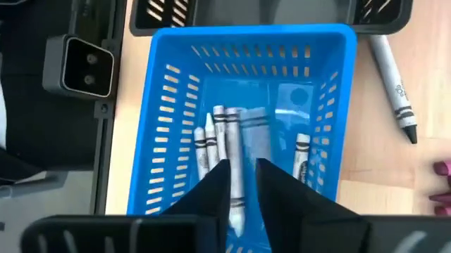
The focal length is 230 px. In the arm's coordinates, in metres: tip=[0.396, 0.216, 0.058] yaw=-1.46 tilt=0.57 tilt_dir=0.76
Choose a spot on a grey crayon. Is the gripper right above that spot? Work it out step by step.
Grey crayon: pixel (236, 184)
Where the gripper would land: (269, 160)
Offset right in the image ≈ -0.022 m
Offset up in the image ≈ -0.018 m
Image right, in the arm's axes = (cos(yaw), sin(yaw)) = (cos(-1.46), sin(-1.46)) = (0.111, -0.994)
Image up, in the arm's axes = (-sin(yaw), cos(yaw)) = (0.994, 0.111)
Move = offset right × image right + offset up × image up = -0.022 × (0.111, -0.994) + (-0.018) × (0.994, 0.111) = (-0.020, 0.020) m
New position = tip + move = (0.396, 0.216) + (-0.020, 0.020) = (0.376, 0.236) m
Length of the move = √((-0.020)² + 0.020²) = 0.028 m
Lined up (within 0.02 m)? 0.028 ≥ 0.02, so no
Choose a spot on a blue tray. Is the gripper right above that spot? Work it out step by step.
Blue tray: pixel (169, 105)
Where the gripper would land: (269, 160)
Offset right in the image ≈ -0.060 m
Offset up in the image ≈ 0.038 m
Image right, in the arm's axes = (cos(yaw), sin(yaw)) = (cos(-1.46), sin(-1.46)) = (0.111, -0.994)
Image up, in the arm's axes = (-sin(yaw), cos(yaw)) = (0.994, 0.111)
Move = offset right × image right + offset up × image up = -0.060 × (0.111, -0.994) + 0.038 × (0.994, 0.111) = (0.031, 0.064) m
New position = tip + move = (0.396, 0.216) + (0.031, 0.064) = (0.427, 0.280) m
Length of the move = √(0.031² + 0.064²) = 0.071 m
Lined up (within 0.02 m)? 0.071 ≥ 0.02, so no
